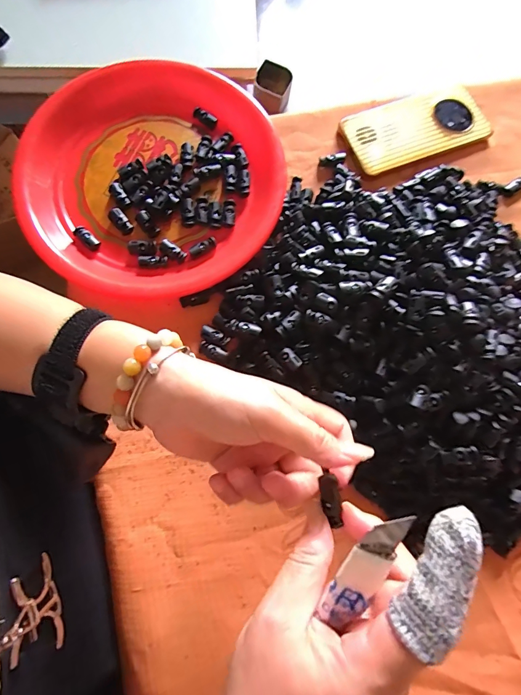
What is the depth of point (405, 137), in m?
0.411
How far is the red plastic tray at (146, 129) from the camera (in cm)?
38.0
